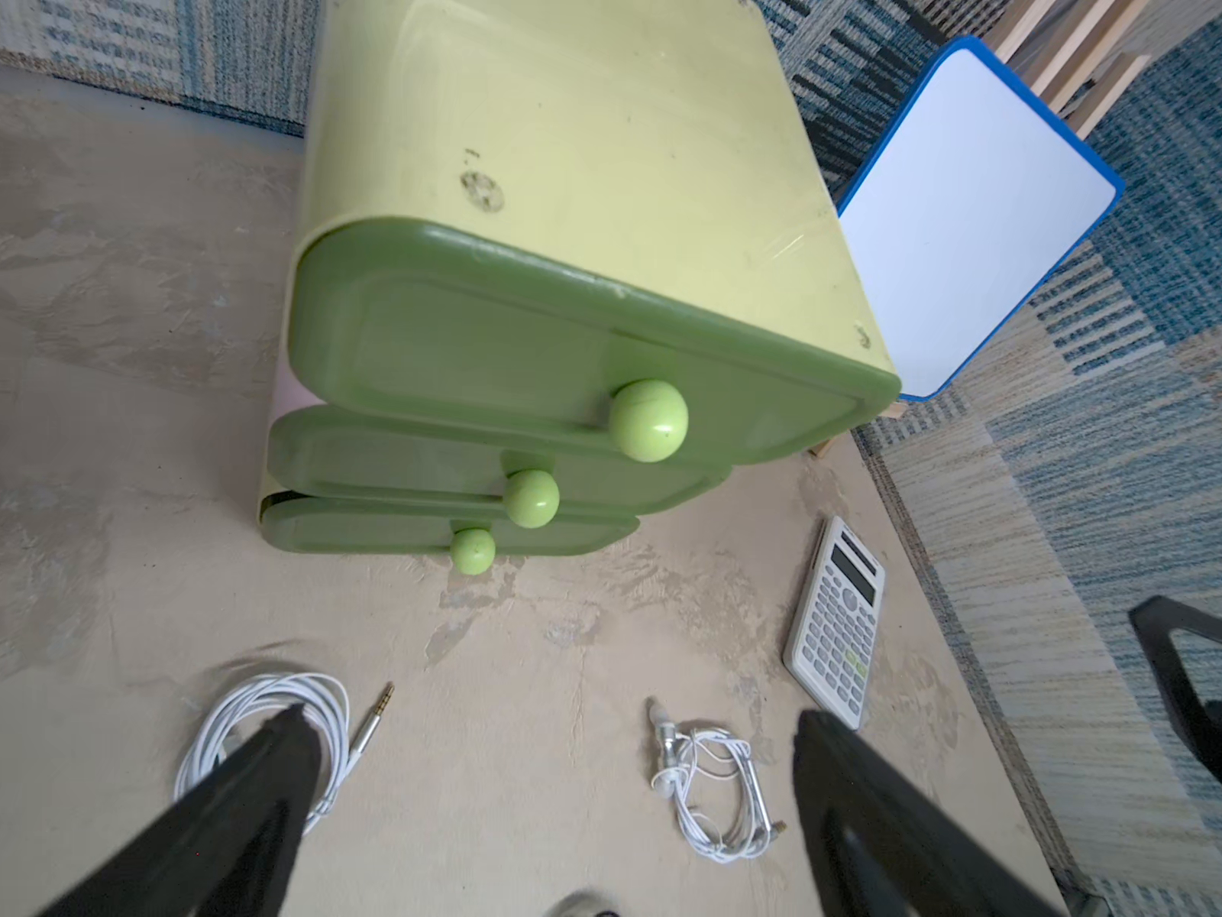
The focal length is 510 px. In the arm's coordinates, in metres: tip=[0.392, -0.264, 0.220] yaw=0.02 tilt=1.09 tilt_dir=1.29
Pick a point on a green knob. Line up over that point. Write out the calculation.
Green knob: pixel (648, 412)
Where the gripper would land: (358, 760)
Offset right in the picture ≈ 0.030 m
Offset up in the picture ≈ 0.077 m
Picture right, in the arm's axes = (cos(yaw), sin(yaw)) = (cos(0.02), sin(0.02)) = (1.000, 0.020)
Picture up, in the arm's axes = (-sin(yaw), cos(yaw)) = (-0.020, 1.000)
Move = offset right * picture right + offset up * picture up = 0.030 * (1.000, 0.020) + 0.077 * (-0.020, 1.000) = (0.028, 0.078) m
New position = tip + move = (0.392, -0.264) + (0.028, 0.078) = (0.420, -0.186) m
Length of the move = sqrt(0.028^2 + 0.078^2) = 0.083 m
Already lined up (within 0.02 m)? 0.083 >= 0.02, so no
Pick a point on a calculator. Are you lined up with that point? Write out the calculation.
Calculator: pixel (836, 625)
Where the gripper would land: (358, 760)
Offset right in the picture ≈ 0.370 m
Offset up in the picture ≈ 0.094 m
Picture right, in the arm's axes = (cos(yaw), sin(yaw)) = (cos(0.02), sin(0.02)) = (1.000, 0.020)
Picture up, in the arm's axes = (-sin(yaw), cos(yaw)) = (-0.020, 1.000)
Move = offset right * picture right + offset up * picture up = 0.370 * (1.000, 0.020) + 0.094 * (-0.020, 1.000) = (0.368, 0.101) m
New position = tip + move = (0.392, -0.264) + (0.368, 0.101) = (0.760, -0.163) m
Length of the move = sqrt(0.368^2 + 0.101^2) = 0.382 m
Lined up (within 0.02 m)? 0.382 >= 0.02, so no
